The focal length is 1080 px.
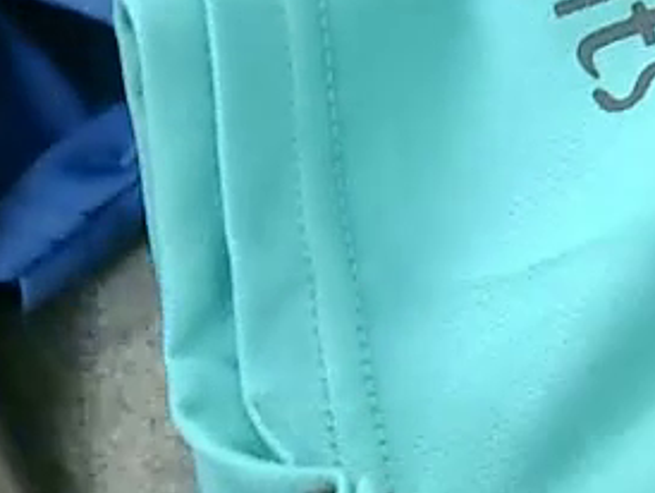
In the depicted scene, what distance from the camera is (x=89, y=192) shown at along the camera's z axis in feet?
0.551

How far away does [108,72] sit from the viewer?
181 millimetres

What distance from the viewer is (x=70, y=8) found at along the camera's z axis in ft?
0.542

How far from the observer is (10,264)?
16.2 cm

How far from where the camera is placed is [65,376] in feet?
0.606

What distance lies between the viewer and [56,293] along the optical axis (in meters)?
0.186

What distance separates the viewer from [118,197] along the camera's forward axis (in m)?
0.169

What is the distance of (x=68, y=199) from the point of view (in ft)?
0.548

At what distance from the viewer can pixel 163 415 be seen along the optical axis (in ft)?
0.596
